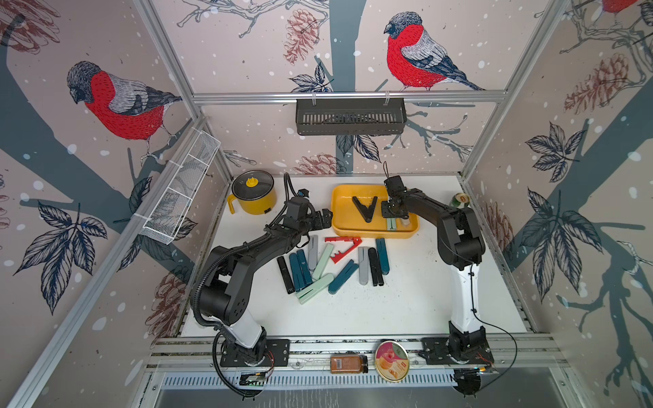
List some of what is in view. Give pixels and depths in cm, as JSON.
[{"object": "dark teal right pruning pliers", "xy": [381, 249], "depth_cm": 95.1}, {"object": "black middle pruning pliers", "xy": [377, 276], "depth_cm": 88.7}, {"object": "green white small bottle", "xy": [460, 200], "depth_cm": 99.3}, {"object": "round pink tin lid", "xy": [392, 357], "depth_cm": 70.6}, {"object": "black left pruning pliers", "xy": [283, 267], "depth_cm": 90.0}, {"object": "yellow plastic storage box", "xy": [347, 222], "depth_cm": 105.4}]
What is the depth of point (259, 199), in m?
0.990
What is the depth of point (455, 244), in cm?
58.9
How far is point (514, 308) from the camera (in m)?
0.832
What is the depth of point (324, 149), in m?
1.173
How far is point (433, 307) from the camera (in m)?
0.846
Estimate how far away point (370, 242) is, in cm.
98.9
